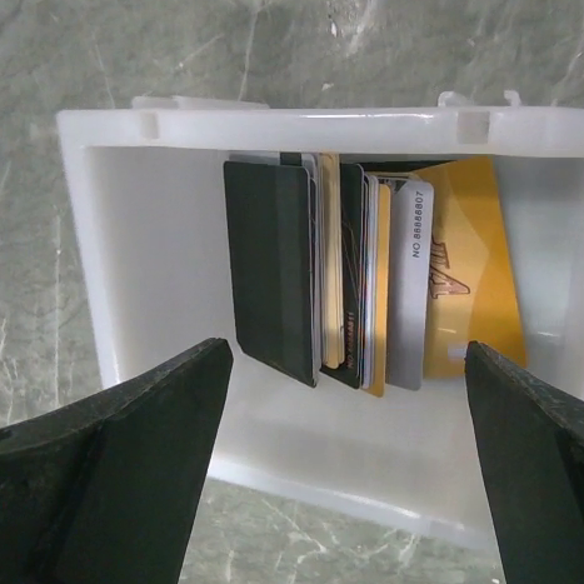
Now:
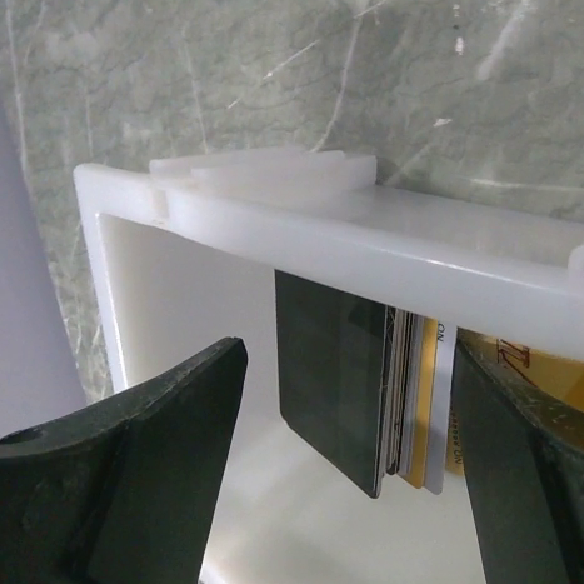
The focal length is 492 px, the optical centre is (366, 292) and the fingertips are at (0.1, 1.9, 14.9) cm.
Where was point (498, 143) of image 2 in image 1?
[370, 96]
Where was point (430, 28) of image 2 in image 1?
[311, 18]
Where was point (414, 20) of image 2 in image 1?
[298, 13]
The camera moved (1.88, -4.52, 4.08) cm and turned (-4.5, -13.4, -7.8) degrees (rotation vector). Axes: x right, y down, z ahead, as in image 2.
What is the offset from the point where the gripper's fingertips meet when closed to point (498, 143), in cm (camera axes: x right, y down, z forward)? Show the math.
In image 1: (370, 96)
Lens distortion: small
Corrected for the turn = (370, 96) rotated by (4.5, 13.4, 7.8) degrees = (521, 52)
Shift in y = 52 − 143 = -91 px
Pixels from centre = 52 − 292 = -240 px
Depth = (focal length × move down − pixels from centre × move ahead) / shift = (492 × (-4.52) − (-240) × 4.08) / (-91) = (-2223.84 − (-979.2)) / (-91) = -1244.64 / (-91) = 13.7 cm
Right of the camera = (x − centre x) × depth / focal length = (498 − 366) × 13.7 / 492 = 3.7 cm
Down from the camera = (y − centre y) × depth / focal length = (143 − 292) × 13.7 / 492 = -4.1 cm
Offset = (right, down, depth) − fingertips = (3.7, -4.1, 13.7) − (0.1, 1.9, 14.9) = (3.6, -6.0, -1.2) cm
Between the fingers? no
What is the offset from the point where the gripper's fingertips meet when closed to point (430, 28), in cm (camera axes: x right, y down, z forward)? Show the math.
In image 1: (311, 18)
Lens distortion: small
Corrected for the turn = (311, 18) rotated by (4.5, 13.4, 7.8) degrees = (469, -36)
Shift in y = -36 − 28 = -64 px
Pixels from centre = -36 − 292 = -328 px
Depth = (focal length × move down − pixels from centre × move ahead) / shift = (492 × (-4.52) − (-328) × 4.08) / (-64) = (-2223.84 − (-1338.24)) / (-64) = -885.6 / (-64) = 13.8 cm
Right of the camera = (x − centre x) × depth / focal length = (430 − 366) × 13.8 / 492 = 1.8 cm
Down from the camera = (y − centre y) × depth / focal length = (28 − 292) × 13.8 / 492 = -7.4 cm
Offset = (right, down, depth) − fingertips = (1.8, -7.4, 13.8) − (0.1, 1.9, 14.9) = (1.7, -9.3, -1.1) cm
Between the fingers? no
